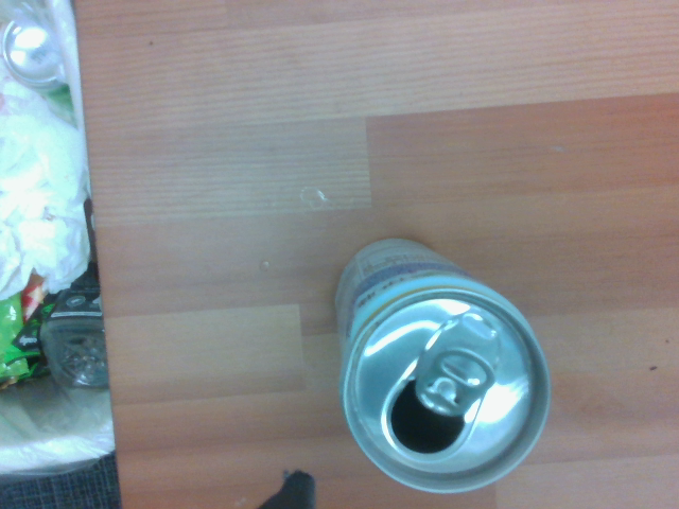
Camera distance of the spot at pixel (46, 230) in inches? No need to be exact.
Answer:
About 19 inches.
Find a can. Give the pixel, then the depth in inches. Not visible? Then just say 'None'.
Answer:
(447, 382), 6 inches
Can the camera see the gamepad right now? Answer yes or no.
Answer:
No.
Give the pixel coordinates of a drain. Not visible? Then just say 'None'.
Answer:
None
